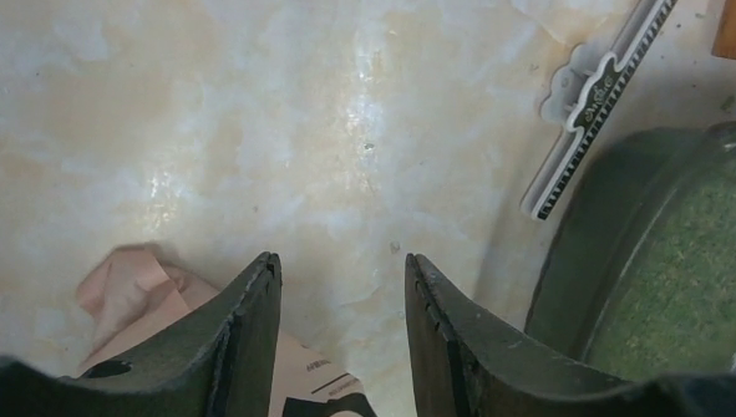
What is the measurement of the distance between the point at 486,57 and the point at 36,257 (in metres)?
0.233

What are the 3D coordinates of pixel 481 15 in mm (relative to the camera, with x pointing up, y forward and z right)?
(95, 266, 55)

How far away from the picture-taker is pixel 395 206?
11.46 inches

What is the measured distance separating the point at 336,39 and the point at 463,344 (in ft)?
0.612

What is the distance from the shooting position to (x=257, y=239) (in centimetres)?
26.7

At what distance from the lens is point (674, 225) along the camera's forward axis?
26.9 centimetres

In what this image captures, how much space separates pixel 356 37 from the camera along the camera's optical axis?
247mm

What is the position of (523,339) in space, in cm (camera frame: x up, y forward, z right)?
(-2.2, 9.2, 2.6)

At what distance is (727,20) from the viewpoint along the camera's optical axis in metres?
0.324

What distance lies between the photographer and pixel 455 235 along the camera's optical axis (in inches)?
12.37

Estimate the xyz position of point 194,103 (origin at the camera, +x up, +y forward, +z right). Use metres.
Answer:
(0.046, 0.230, -0.076)

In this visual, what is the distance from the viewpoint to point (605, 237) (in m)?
0.295

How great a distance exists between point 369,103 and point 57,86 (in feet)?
0.445

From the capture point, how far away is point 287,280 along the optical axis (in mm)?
283

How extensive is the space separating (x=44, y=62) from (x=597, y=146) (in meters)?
0.291

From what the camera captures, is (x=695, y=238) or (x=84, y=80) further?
(x=695, y=238)

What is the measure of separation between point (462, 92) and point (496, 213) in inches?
3.13

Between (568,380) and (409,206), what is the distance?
0.227m

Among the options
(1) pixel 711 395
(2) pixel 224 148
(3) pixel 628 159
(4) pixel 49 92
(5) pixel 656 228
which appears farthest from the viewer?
(3) pixel 628 159

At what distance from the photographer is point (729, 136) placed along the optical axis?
10.52 inches

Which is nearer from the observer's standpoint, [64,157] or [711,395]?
[711,395]

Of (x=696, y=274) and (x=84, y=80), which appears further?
(x=696, y=274)

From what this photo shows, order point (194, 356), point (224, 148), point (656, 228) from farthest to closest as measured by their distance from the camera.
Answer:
1. point (656, 228)
2. point (224, 148)
3. point (194, 356)
